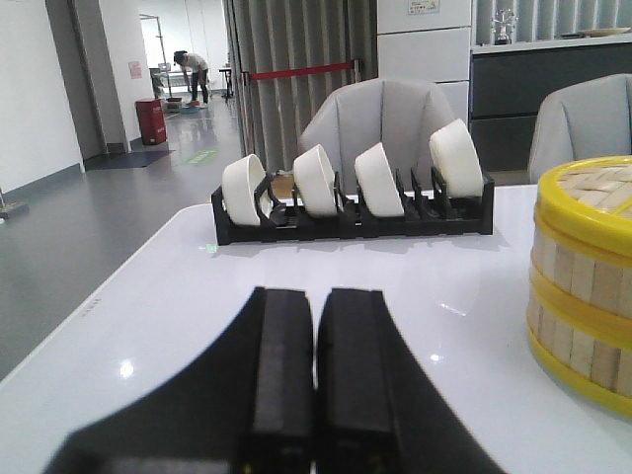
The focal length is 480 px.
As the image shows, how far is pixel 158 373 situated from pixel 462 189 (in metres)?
0.464

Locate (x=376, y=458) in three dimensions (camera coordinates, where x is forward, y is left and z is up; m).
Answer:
(0.072, -0.009, -0.036)

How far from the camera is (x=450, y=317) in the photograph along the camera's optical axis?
49.1 cm

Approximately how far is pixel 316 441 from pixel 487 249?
0.609 m

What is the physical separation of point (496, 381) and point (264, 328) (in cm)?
35.5

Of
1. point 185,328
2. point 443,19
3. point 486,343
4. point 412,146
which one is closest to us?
point 486,343

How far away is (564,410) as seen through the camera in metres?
0.361

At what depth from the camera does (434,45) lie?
10.038 feet

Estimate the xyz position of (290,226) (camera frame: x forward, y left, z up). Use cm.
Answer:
(71.5, 3.9, -1.7)

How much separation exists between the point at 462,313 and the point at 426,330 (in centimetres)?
5.0

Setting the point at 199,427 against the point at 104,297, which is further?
the point at 104,297

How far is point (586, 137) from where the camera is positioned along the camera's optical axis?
1.005 metres

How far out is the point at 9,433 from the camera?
1.250ft

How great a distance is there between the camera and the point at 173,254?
0.709 m

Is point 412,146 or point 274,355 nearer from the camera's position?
point 274,355

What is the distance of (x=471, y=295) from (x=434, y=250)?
0.417 feet

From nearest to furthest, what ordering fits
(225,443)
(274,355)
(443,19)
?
(225,443), (274,355), (443,19)

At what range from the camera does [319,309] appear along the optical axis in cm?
52.5

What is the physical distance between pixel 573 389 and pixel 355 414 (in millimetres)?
375

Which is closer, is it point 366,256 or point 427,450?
point 427,450

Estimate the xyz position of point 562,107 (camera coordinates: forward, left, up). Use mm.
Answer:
(1019, -512, 225)

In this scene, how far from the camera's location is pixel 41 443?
0.367m

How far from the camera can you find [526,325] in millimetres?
452
